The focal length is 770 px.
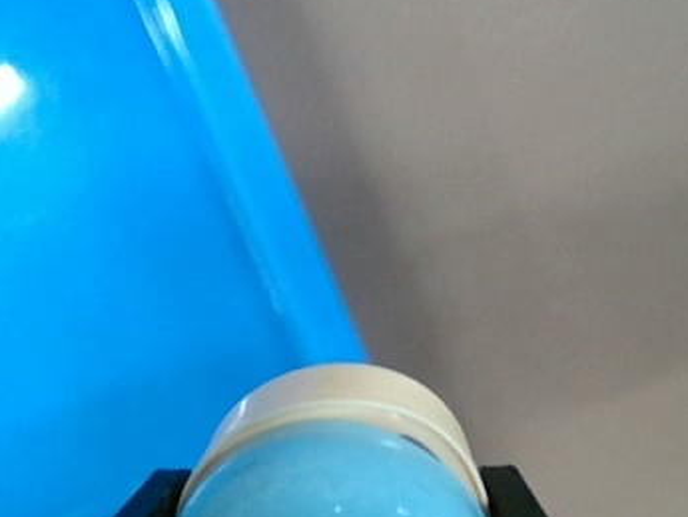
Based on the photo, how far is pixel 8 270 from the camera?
246 mm

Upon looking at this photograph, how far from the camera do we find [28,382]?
0.257m

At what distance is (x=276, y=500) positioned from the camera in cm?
12.5

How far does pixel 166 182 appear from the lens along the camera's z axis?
23.5cm

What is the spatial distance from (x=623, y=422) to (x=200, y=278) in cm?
14.6

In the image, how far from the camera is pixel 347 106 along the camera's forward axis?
0.228 metres

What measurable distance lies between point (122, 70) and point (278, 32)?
0.047 metres

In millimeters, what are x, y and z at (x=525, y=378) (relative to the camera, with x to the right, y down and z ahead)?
(59, 39, 251)

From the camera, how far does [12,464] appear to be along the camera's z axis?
26.7cm

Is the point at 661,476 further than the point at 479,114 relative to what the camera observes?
Yes

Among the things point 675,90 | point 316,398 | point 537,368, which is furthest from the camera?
point 537,368

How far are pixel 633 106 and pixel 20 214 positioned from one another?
0.188m

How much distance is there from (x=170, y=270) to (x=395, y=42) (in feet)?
0.321

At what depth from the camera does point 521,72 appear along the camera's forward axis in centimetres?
22.3

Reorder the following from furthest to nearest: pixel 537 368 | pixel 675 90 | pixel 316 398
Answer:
pixel 537 368 > pixel 675 90 > pixel 316 398

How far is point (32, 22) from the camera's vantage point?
223 mm

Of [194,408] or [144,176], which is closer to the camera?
[144,176]

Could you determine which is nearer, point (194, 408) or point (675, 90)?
point (675, 90)

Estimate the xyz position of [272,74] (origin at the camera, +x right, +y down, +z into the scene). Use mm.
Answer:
(-21, -54, 227)

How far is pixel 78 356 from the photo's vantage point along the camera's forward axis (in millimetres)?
254

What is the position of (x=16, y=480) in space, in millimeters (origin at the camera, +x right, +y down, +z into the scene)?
(-109, 74, 269)

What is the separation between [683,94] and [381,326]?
116 millimetres

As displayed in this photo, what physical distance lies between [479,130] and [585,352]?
0.264 ft
